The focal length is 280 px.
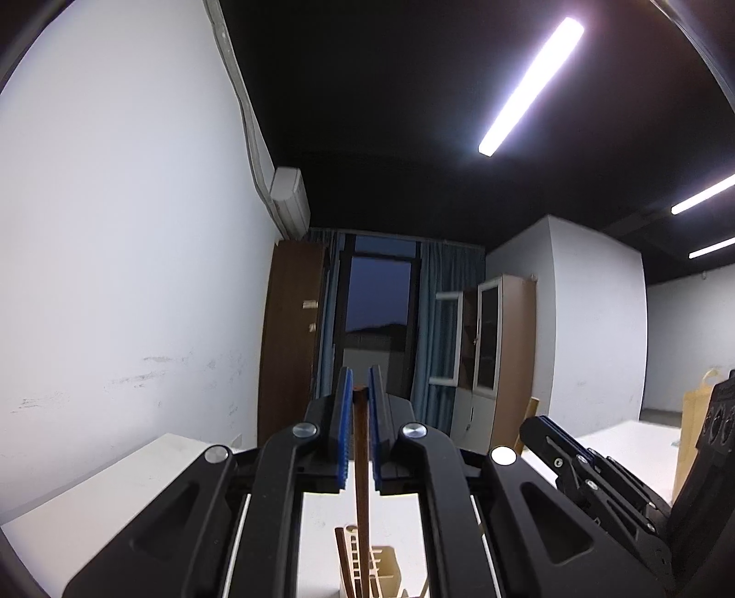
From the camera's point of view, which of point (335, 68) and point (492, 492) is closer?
point (492, 492)

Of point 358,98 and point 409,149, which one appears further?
point 409,149

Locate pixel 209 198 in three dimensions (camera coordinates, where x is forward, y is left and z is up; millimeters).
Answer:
(1144, 747, 534)

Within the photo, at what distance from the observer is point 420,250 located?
3.632 m

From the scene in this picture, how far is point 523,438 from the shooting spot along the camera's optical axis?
0.146 metres

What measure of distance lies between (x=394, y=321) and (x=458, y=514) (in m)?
3.514

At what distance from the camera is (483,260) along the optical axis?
3.483 meters

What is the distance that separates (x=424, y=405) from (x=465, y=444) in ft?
2.461

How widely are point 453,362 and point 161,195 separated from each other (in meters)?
3.109

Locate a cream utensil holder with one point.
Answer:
(384, 568)

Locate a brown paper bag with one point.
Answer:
(694,414)

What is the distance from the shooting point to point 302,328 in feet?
7.640

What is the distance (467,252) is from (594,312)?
6.137 feet

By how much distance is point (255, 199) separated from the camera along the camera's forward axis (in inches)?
70.73

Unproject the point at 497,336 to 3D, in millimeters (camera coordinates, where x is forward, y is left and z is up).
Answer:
(2287, -1163, -234)

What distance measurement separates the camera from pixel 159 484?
0.464m

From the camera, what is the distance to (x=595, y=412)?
1888mm

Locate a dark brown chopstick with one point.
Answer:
(361, 465)

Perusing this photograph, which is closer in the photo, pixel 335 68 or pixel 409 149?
pixel 335 68

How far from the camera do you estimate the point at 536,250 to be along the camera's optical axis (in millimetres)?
2333
